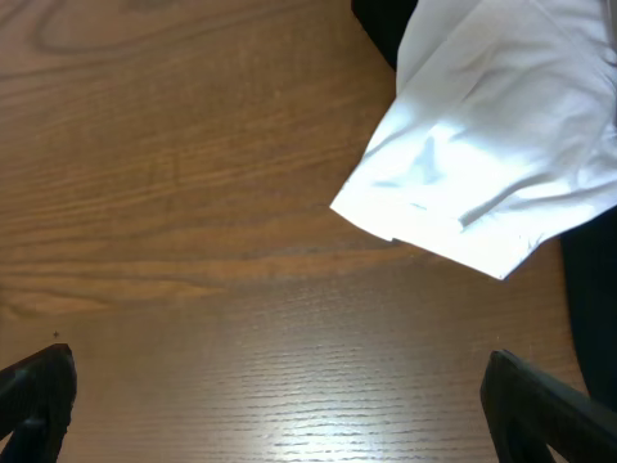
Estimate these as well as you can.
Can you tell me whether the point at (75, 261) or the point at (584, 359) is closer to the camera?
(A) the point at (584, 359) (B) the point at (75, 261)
A
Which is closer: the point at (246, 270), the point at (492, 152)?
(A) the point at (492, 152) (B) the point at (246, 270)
A
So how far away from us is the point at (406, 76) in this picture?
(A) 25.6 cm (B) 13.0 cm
A
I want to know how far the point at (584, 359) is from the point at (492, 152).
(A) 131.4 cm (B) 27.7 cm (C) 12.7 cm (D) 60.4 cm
C
